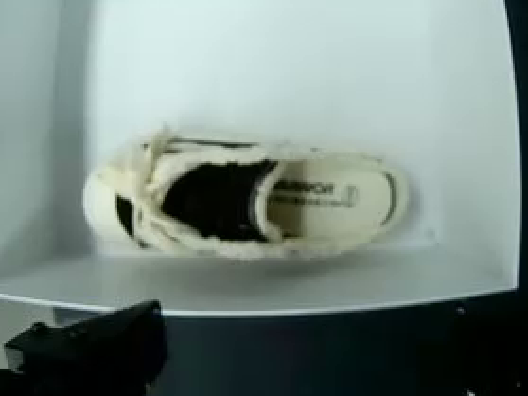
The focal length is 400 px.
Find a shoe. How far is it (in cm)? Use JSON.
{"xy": [209, 198], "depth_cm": 28.4}
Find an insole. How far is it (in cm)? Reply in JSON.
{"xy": [322, 198], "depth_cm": 31.3}
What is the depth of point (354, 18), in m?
0.341
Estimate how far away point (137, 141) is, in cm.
28.6
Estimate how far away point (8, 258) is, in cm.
25.8
